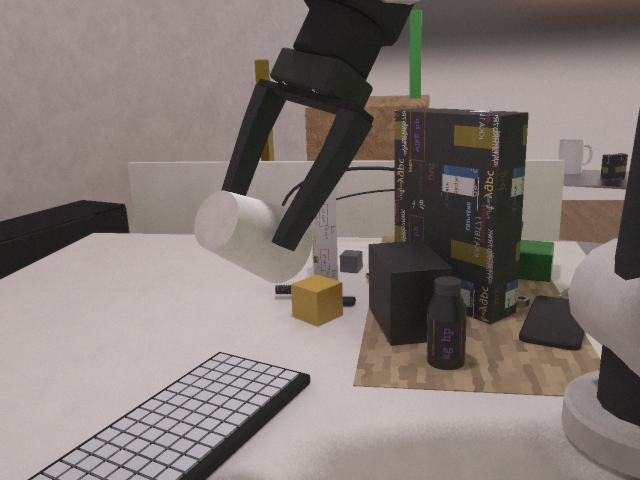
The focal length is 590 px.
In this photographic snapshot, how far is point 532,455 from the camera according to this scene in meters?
0.538

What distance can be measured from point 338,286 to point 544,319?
28.1 cm

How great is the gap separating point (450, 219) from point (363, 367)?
251mm

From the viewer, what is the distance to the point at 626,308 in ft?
1.586

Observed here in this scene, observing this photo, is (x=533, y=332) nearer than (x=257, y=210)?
No

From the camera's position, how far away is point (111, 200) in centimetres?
332.2

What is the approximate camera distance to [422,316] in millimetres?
747

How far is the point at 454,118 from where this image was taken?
0.780 metres

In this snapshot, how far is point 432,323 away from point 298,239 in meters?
0.295

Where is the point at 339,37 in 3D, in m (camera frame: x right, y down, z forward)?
(0.014, -0.148, 0.433)

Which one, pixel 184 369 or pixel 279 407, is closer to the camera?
pixel 279 407

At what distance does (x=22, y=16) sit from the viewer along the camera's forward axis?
2.734m

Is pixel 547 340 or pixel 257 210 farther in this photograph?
pixel 547 340

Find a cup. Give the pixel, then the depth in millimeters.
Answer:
(249, 236), 434 millimeters

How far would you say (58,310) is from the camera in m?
0.910

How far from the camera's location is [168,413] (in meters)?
0.595

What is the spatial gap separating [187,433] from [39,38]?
2.808 metres

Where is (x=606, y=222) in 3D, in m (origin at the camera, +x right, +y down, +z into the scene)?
(2.152, -0.131, 4.439)

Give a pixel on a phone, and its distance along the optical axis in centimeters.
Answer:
(552, 324), 77.7 centimeters
